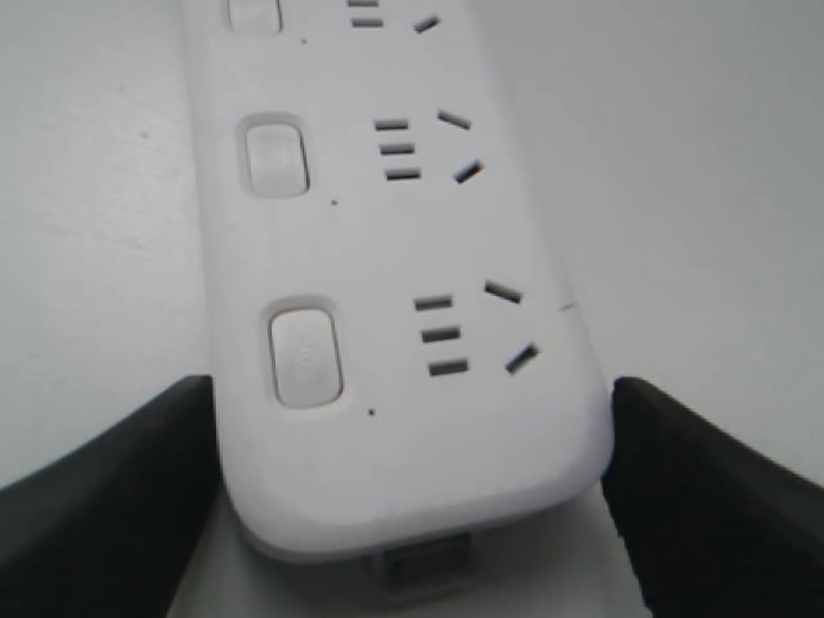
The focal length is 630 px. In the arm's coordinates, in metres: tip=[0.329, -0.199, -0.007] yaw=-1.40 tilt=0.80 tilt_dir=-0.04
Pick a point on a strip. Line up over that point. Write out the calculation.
Strip: at (388, 258)
Spot straight below the gripper: (418, 449)
Gap right in the image: about -0.010 m
Gap up in the image: about 0.033 m
Image right, in the arm's axes = (cos(yaw), sin(yaw)) = (cos(-1.40), sin(-1.40)) = (0.170, -0.985)
Image up, in the arm's axes = (-sin(yaw), cos(yaw)) = (0.985, 0.170)
Move = gap right * image right + gap up * image up = -0.010 * (0.170, -0.985) + 0.033 * (0.985, 0.170) = (0.031, 0.015) m
Target = tip + move = (0.329, -0.199) + (0.031, 0.015) = (0.360, -0.184) m
Distance to move = sqrt(0.031^2 + 0.015^2) = 0.034 m
Already lined up (within 0.02 m)? 0.034 >= 0.02, so no
